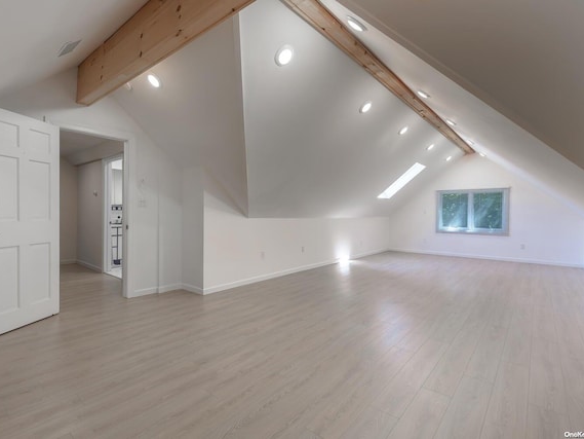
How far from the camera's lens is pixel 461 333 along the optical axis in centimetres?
284

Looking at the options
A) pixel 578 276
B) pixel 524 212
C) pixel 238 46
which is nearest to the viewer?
pixel 238 46

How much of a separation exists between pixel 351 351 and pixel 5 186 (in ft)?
10.9

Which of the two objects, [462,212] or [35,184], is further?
[462,212]

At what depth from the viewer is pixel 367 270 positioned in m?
5.75

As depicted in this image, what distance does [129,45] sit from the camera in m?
2.24

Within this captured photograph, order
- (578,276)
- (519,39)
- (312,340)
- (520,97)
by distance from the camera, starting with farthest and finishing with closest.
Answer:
1. (578,276)
2. (312,340)
3. (520,97)
4. (519,39)

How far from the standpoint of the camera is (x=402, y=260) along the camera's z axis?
698 cm

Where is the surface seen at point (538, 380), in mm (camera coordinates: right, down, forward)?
(1639, 1076, 2064)

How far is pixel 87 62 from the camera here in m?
2.93

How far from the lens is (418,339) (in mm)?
2681

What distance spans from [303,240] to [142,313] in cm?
311

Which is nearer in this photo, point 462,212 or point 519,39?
point 519,39

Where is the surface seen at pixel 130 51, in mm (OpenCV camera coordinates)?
(-1216, -1259, 2228)

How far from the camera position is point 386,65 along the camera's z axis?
310cm

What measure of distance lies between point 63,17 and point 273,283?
12.4ft

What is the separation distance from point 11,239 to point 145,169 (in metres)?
1.60

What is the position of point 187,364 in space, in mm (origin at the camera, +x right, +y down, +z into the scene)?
(-766, 1056, 2170)

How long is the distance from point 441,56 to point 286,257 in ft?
13.4

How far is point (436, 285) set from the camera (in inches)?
184

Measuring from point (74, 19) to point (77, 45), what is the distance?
691 millimetres

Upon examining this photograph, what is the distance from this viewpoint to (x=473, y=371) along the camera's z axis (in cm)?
217

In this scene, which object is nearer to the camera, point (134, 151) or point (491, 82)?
point (491, 82)
